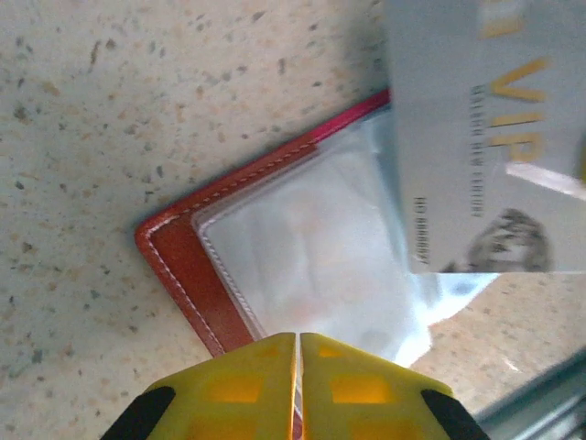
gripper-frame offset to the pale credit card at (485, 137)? Expressed in the hand's own frame, the displacement to the pale credit card at (485, 137) is 0.052 m to the right, 0.048 m up and 0.031 m forward.
